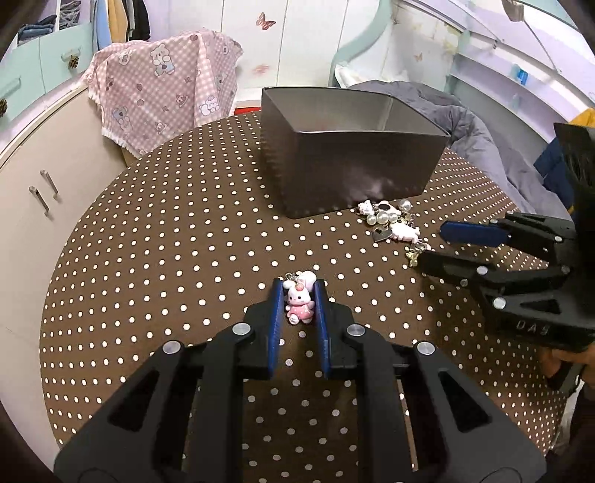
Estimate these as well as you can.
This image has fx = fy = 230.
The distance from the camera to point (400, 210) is 7 in.
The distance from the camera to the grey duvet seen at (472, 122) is 28 in.
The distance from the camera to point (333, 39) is 45 in.
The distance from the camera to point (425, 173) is 7 in.
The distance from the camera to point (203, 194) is 7 in.
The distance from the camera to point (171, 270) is 5 in.
